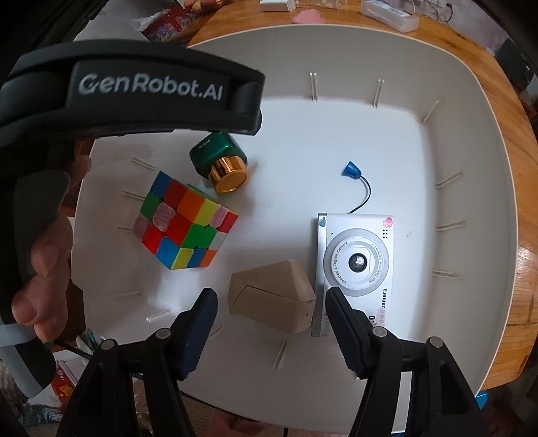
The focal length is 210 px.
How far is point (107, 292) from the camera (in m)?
0.153
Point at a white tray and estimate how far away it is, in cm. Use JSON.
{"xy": [301, 149], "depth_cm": 16.0}
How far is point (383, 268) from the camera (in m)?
0.118
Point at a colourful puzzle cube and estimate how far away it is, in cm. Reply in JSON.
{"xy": [184, 226], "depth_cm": 12.0}
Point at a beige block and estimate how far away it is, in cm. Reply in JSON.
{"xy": [275, 294], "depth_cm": 12.7}
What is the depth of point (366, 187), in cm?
14.6
